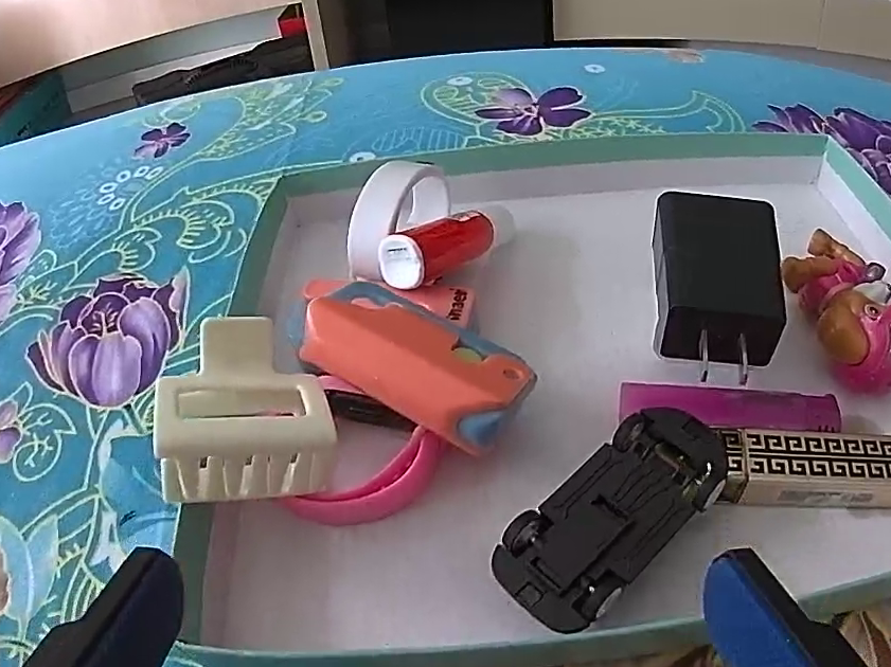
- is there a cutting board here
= no
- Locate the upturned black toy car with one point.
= (602, 524)
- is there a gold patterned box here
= yes
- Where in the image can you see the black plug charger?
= (718, 281)
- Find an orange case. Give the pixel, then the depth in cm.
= (411, 376), 19cm
